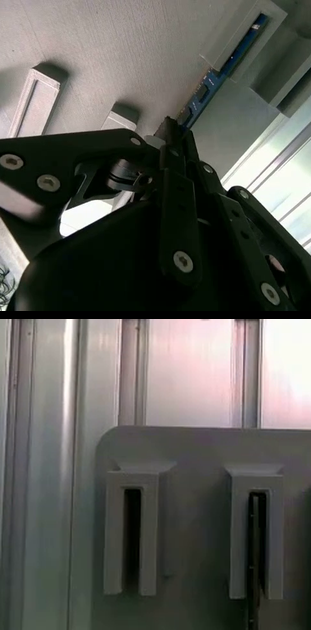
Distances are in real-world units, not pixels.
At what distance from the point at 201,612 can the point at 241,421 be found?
6.5cm

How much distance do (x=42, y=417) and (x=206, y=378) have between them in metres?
0.058

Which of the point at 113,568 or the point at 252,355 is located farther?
the point at 252,355

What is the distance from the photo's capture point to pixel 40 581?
0.181m

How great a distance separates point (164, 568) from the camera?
6.65 inches

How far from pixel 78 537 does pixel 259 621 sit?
66mm

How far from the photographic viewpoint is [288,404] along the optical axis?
0.559ft

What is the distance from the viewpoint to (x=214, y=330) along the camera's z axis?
0.563 ft

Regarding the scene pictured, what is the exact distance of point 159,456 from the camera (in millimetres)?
169

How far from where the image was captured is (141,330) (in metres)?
0.177

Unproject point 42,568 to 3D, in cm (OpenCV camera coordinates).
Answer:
(-3.8, 3.2, 18.1)

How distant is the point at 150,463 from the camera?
169 mm

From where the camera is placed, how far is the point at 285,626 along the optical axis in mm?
168

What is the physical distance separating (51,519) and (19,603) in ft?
0.103

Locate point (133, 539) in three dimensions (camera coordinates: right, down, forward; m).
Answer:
(-0.006, 0.020, 0.159)

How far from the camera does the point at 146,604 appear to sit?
172 millimetres

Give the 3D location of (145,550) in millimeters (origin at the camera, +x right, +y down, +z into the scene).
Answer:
(-3, 22, 151)

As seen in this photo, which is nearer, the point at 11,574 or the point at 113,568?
the point at 113,568

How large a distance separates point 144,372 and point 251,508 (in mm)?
63
